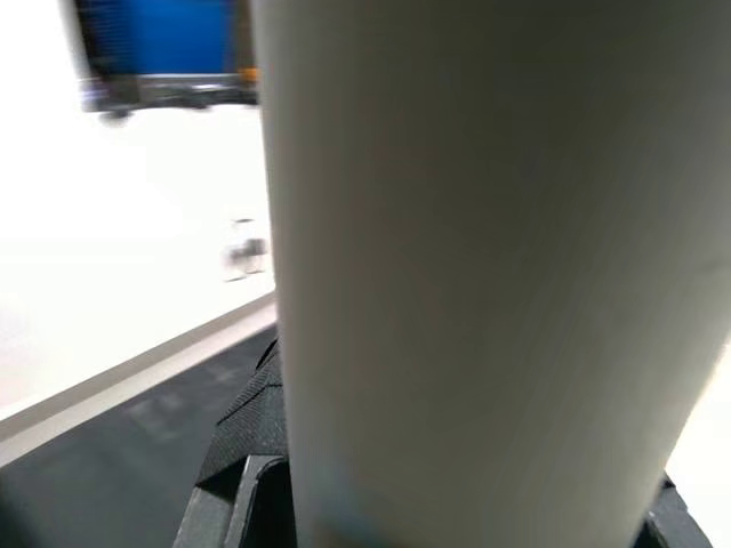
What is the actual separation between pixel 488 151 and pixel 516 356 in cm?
2.0

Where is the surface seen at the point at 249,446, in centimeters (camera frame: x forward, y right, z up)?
(6.6, -1.7, -2.6)

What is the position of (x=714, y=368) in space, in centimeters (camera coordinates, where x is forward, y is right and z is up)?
(5.3, 4.0, -1.2)

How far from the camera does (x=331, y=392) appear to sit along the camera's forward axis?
5.3 centimetres

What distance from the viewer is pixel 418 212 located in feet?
0.14

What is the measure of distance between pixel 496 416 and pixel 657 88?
3.3 cm

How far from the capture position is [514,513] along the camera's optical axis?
0.178ft

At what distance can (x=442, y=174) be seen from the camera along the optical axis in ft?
0.13

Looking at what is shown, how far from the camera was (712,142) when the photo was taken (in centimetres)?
4.0

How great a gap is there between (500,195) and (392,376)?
22 mm

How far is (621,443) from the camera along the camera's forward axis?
0.05 metres

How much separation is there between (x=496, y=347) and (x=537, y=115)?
22 millimetres

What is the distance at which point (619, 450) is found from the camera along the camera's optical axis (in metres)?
0.05

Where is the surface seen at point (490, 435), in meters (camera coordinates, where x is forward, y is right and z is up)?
(0.050, 0.013, -0.018)

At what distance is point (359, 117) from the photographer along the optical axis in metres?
0.04

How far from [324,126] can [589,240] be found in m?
0.03

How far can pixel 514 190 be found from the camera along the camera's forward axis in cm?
4.0

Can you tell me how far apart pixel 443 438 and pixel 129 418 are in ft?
1.33
